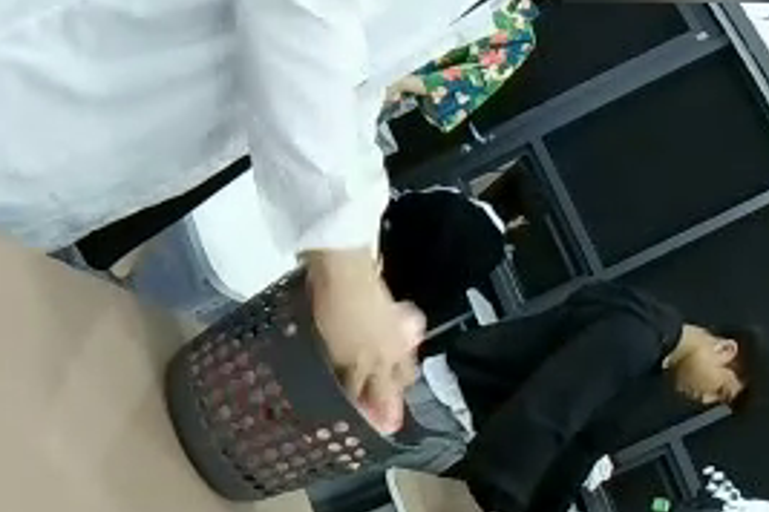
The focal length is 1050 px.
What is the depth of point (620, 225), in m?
3.942
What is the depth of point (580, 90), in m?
3.949
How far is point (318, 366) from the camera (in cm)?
102.5
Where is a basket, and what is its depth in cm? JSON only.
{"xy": [275, 412], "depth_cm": 105.0}
